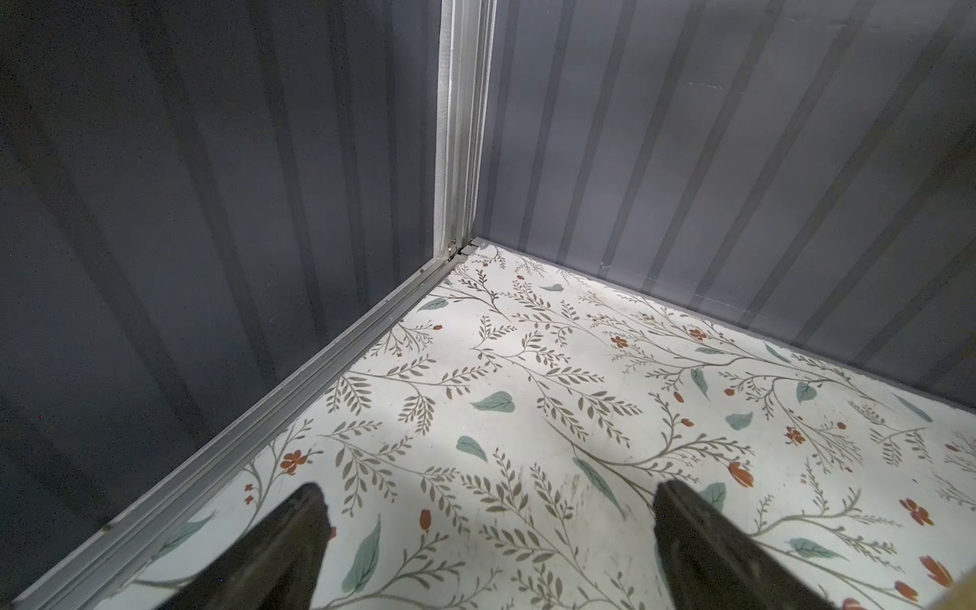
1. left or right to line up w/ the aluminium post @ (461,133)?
left
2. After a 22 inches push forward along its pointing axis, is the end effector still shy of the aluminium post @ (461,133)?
no
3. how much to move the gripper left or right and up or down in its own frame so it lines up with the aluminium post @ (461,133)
1.2 inches to the left / 2.9 inches up
